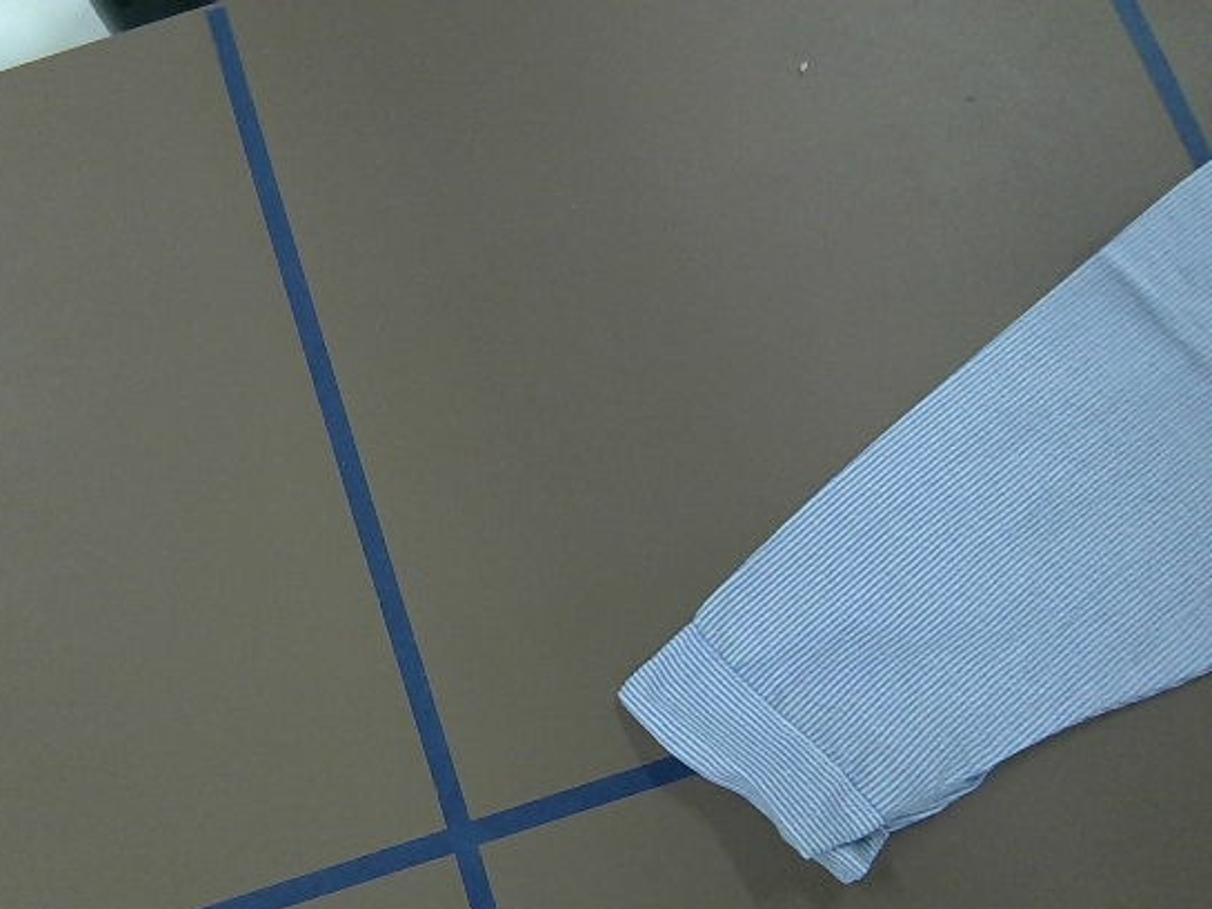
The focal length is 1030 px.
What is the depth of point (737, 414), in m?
0.45
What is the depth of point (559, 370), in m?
0.45
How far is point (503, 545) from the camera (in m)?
0.44
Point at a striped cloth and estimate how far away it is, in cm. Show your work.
Position in the image: (992, 583)
Opposite edges: (904, 420), (1140, 697)
Size in pixels = sqrt((1140 - 904)^2 + (697 - 420)^2) = 364 px
Real size ≈ 14.6 cm
Depth = focal length * real size / size in pixels = 1030 * 14.6 / 364 = 41.3 cm
